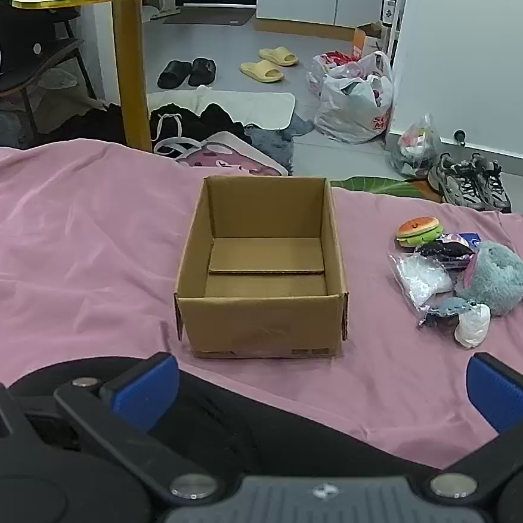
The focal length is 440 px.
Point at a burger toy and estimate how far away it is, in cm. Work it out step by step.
Position in the image: (418, 230)
Edges: (395, 241), (439, 221)
Span in pixels = √((439 − 395)² + (241 − 221)²) = 48 px
True span ≈ 6.0 cm
Depth = focal length × true span / span in pixels = 440 × 6.0 / 48 = 55.0 cm
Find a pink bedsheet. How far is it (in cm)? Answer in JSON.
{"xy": [31, 259], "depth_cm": 46.6}
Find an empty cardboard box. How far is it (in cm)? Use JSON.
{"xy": [263, 265], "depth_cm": 50.2}
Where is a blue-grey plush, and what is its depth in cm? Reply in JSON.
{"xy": [496, 277], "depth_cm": 45.6}
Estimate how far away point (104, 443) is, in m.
0.07
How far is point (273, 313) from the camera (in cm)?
36.1
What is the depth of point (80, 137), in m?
1.14
